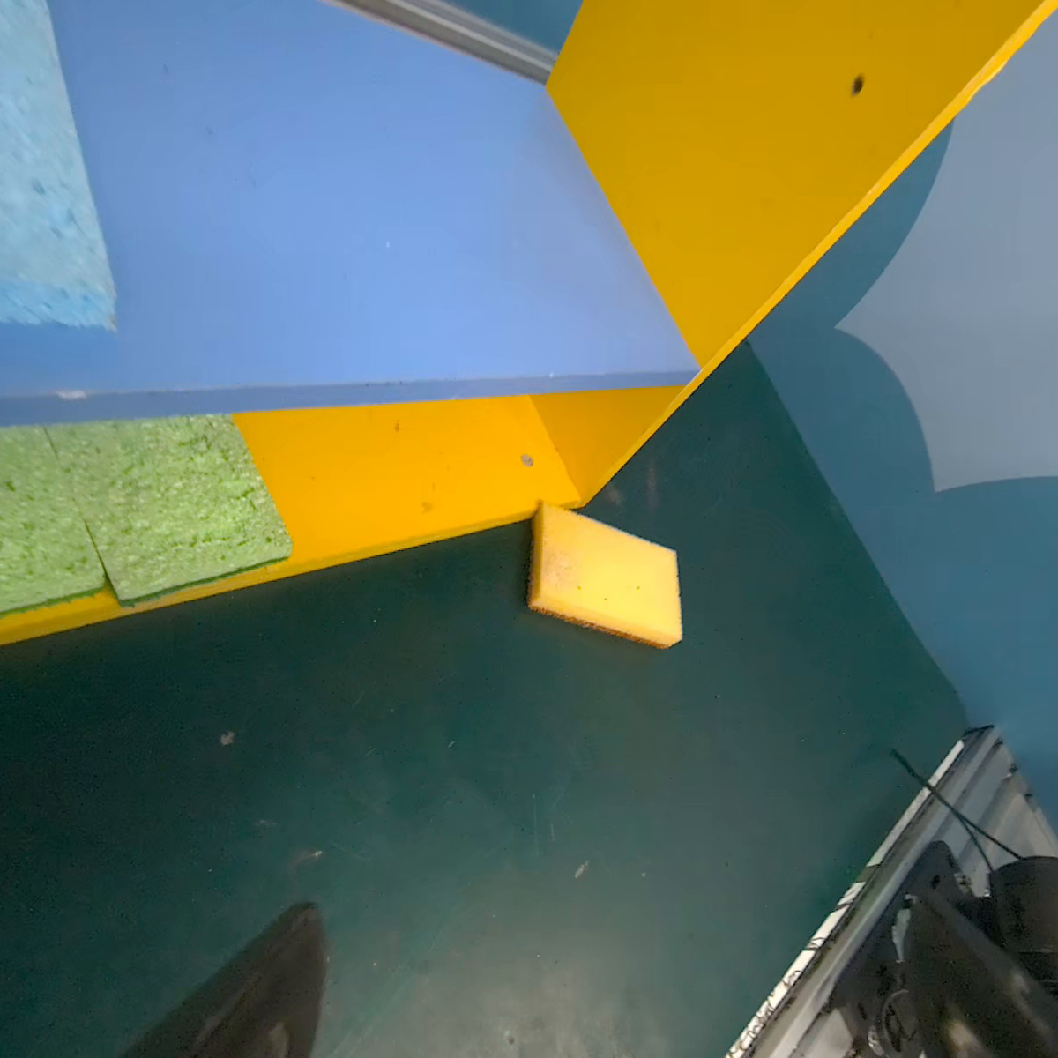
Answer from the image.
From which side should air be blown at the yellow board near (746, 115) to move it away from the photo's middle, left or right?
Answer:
Left
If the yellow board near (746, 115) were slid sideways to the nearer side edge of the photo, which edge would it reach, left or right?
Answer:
Right
